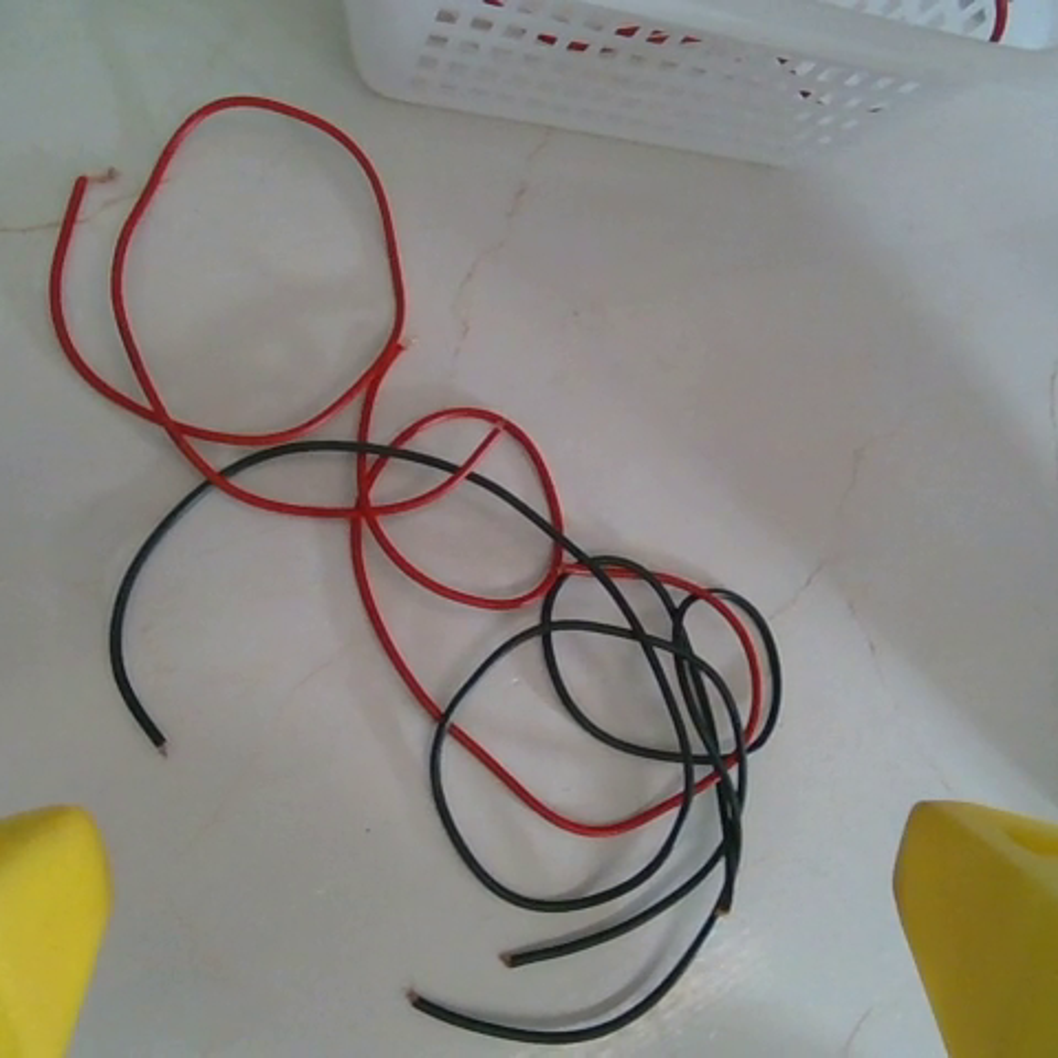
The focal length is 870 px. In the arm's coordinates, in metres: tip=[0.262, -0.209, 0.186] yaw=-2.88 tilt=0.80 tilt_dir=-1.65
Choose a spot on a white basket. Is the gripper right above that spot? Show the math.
White basket: at (772, 82)
Spot straight below the gripper: (311, 814)
Error right in the picture ≈ 0.128 m
Error up in the picture ≈ 0.226 m
Picture right, in the arm's axes = (cos(yaw), sin(yaw)) = (cos(-2.88), sin(-2.88)) = (-0.966, -0.259)
Picture up, in the arm's axes = (-sin(yaw), cos(yaw)) = (0.259, -0.966)
Move = error right × picture right + error up × picture up = 0.128 × (-0.966, -0.259) + 0.226 × (0.259, -0.966) = (-0.065, -0.251) m
Goal = tip + move = (0.262, -0.209) + (-0.065, -0.251) = (0.197, -0.460) m
Length of the move = √((-0.065)² + (-0.251)²) = 0.259 m
Lined up (within 0.02 m)? 0.259 ≥ 0.02, so no
